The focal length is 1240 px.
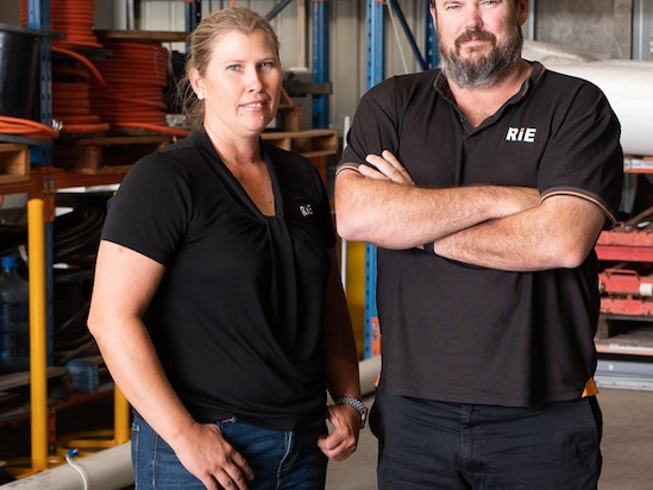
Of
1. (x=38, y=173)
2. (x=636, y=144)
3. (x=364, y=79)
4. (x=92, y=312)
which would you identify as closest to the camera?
(x=92, y=312)

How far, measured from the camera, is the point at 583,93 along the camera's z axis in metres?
3.30

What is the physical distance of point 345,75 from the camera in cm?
1239

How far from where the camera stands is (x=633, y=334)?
9123 millimetres

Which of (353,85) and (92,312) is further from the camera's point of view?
(353,85)

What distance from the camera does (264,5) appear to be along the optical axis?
41.7ft

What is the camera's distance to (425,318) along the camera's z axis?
10.8 ft

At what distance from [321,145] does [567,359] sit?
19.0 ft

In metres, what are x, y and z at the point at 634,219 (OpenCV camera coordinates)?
(2.30, -0.19, 9.17)

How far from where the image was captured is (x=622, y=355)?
363 inches

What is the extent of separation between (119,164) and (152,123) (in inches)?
18.2

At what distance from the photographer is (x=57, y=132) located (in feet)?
21.7

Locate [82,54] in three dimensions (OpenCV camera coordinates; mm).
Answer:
(-1441, -1130, 7352)

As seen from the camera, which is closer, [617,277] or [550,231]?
[550,231]

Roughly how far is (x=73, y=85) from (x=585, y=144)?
14.5 ft

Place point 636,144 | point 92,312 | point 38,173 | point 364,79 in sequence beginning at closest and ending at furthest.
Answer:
1. point 92,312
2. point 38,173
3. point 636,144
4. point 364,79

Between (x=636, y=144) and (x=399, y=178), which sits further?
(x=636, y=144)

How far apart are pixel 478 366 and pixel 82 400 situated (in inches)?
179

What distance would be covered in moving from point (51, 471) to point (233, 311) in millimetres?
3638

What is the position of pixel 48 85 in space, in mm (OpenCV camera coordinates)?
(-1506, -866, 6739)

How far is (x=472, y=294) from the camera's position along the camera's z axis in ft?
10.7

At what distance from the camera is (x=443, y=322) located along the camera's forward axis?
129 inches

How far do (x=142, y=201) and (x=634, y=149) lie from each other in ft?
20.0
